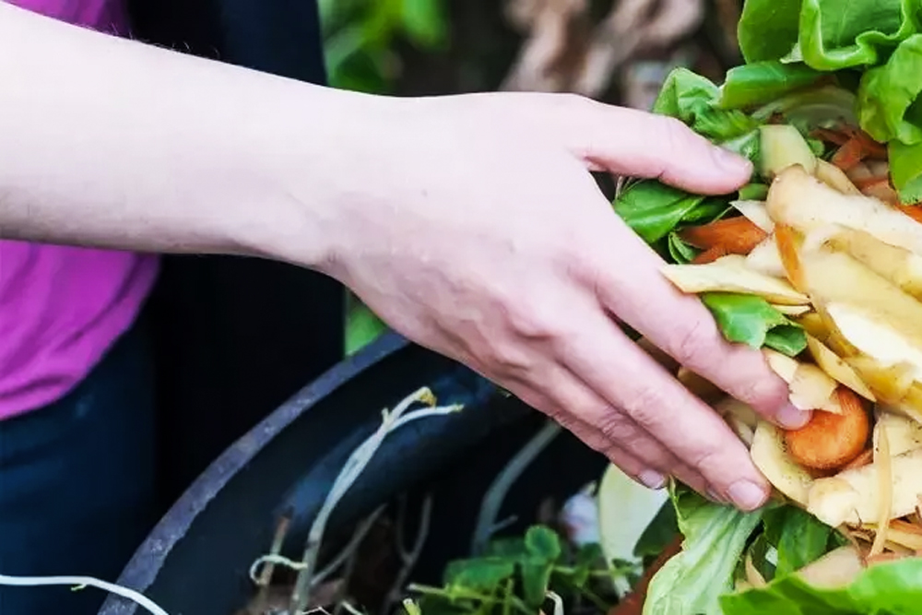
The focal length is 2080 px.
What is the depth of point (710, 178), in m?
0.733
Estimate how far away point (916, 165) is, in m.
0.710
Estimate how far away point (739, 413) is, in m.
0.760
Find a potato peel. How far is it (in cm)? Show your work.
Position in the image: (731, 280)
Edge pixels: (661, 267), (805, 295)
Size in the image = sqrt((805 - 661)^2 + (295 - 267)^2) = 147 px
True size ≈ 5.0 cm
Distance from the camera = focal length * true size / size in the image = 2080 * 5.0 / 147 = 70.7 cm
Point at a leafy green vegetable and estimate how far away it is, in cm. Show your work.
Position in the image: (754, 323)
Edge pixels: (699, 295), (806, 347)
Size in the image = sqrt((806 - 699)^2 + (347 - 295)^2) = 119 px
True size ≈ 4.1 cm
Distance from the camera = focal length * true size / size in the image = 2080 * 4.1 / 119 = 71.7 cm
